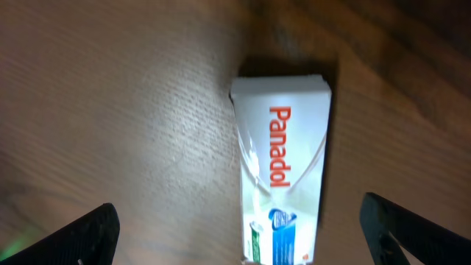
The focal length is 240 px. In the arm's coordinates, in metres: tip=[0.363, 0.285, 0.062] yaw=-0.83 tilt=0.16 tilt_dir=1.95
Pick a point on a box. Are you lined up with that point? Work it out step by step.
Box: pixel (282, 104)
Where the gripper would land: (244, 165)
Offset right in the image ~ 0.018 m
Offset up in the image ~ 0.036 m
Image right, in the arm's axes = (cos(yaw), sin(yaw)) = (cos(-0.83), sin(-0.83)) = (0.675, -0.738)
Image up, in the arm's axes = (-sin(yaw), cos(yaw)) = (0.738, 0.675)
Move = offset right * image right + offset up * image up = 0.018 * (0.675, -0.738) + 0.036 * (0.738, 0.675) = (0.039, 0.011) m
Goal = tip + move = (0.363, 0.285) + (0.039, 0.011) = (0.402, 0.296) m
Distance to move = sqrt(0.039**2 + 0.011**2) = 0.041 m
Lined up (within 0.02 m)? 0.041 >= 0.02, so no
